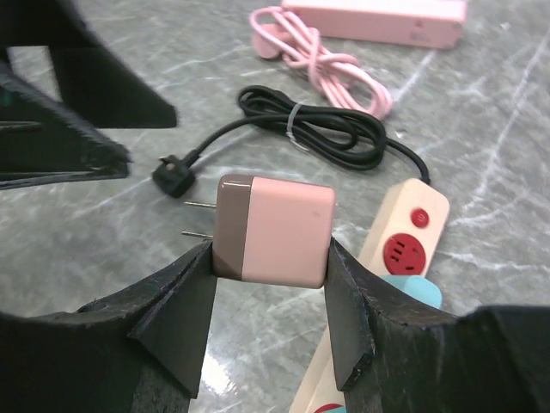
(1) How far away from the viewer does the point at (x=84, y=93) sit?
Solution: Approx. 21.9 cm.
(2) How much more distant than the point at (x=22, y=115) is the point at (x=309, y=35)?
Solution: Approx. 21.9 cm.
(3) The point at (x=293, y=242) or the point at (x=407, y=286): which one is farther away from the camera?
Solution: The point at (x=407, y=286).
(4) Estimate the real-world distance between the point at (x=84, y=93) and the point at (x=309, y=35).
Solution: Approx. 23.1 cm.
(5) From where the camera stands, is the point at (x=301, y=114) or the point at (x=117, y=71) closer?
Solution: The point at (x=117, y=71).
(6) Say how far the point at (x=22, y=115) is from the point at (x=301, y=114).
Solution: Approx. 24.4 cm.
